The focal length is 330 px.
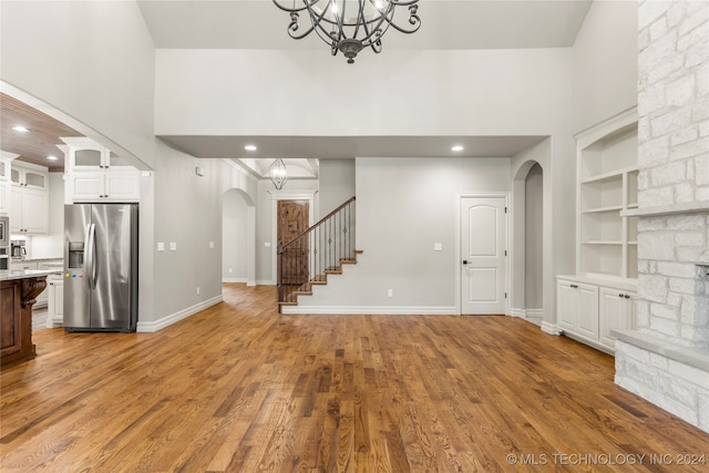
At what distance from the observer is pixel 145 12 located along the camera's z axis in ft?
14.2

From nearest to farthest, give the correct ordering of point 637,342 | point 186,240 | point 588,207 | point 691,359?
point 691,359 → point 637,342 → point 588,207 → point 186,240

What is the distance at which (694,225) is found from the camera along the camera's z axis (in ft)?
8.09

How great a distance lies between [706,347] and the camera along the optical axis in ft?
8.04

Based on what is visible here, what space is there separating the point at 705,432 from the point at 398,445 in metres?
2.07

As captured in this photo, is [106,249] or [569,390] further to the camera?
[106,249]

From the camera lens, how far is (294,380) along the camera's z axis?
302 cm

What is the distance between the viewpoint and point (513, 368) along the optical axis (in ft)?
10.9

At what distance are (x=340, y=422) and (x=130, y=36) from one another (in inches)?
198

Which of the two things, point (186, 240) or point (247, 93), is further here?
point (186, 240)

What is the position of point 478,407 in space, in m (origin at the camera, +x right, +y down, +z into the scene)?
(0.94, 1.30, 2.53)

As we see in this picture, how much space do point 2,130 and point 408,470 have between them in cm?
618

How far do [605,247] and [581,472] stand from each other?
3.43 meters

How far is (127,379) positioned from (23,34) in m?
3.06

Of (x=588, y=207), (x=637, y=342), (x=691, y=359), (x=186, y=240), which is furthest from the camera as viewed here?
(x=186, y=240)

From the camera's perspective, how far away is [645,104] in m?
2.85

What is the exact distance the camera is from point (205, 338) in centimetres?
434

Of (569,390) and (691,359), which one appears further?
(569,390)

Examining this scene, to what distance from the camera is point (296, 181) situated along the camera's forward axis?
9477mm

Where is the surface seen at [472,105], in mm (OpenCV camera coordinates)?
(1644, -1822, 4629)

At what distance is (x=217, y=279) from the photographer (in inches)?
267

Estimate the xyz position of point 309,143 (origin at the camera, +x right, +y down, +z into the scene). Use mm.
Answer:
(-682, -1415, 5051)

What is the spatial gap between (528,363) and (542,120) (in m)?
3.26
